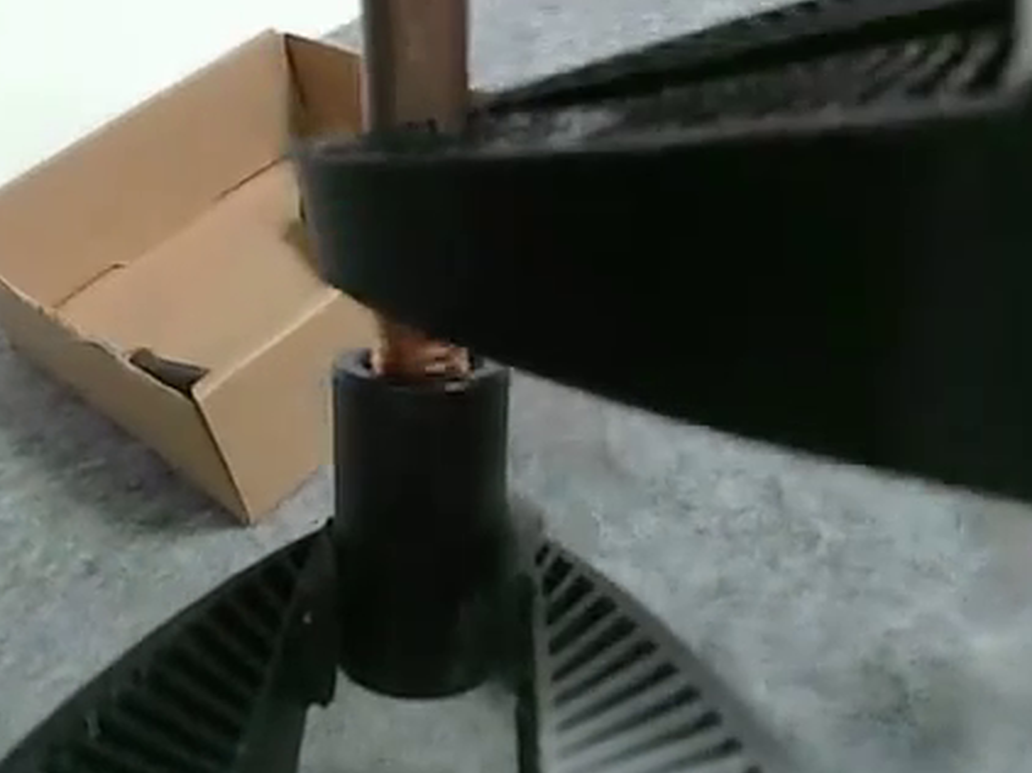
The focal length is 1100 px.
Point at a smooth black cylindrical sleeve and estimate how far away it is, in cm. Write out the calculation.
Location: (419, 497)
Edge pixels: (333, 526), (509, 522)
Size in pixels = sqrt((509 - 333)^2 + (526 - 522)^2) = 176 px
Physical size: about 1.9 cm
Depth = focal length * physical size / size in pixels = 1100 * 1.9 / 176 = 11.9 cm
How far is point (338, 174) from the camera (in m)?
0.094
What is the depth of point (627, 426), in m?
0.308
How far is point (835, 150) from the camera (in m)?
0.062
